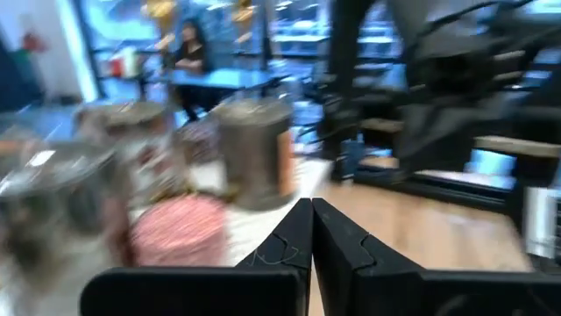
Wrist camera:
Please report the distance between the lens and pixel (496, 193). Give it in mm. 572 mm
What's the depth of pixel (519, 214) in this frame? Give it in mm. 508 mm
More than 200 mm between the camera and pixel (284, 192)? yes
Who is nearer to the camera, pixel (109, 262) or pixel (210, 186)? pixel (109, 262)
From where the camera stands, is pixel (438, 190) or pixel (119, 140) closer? pixel (119, 140)
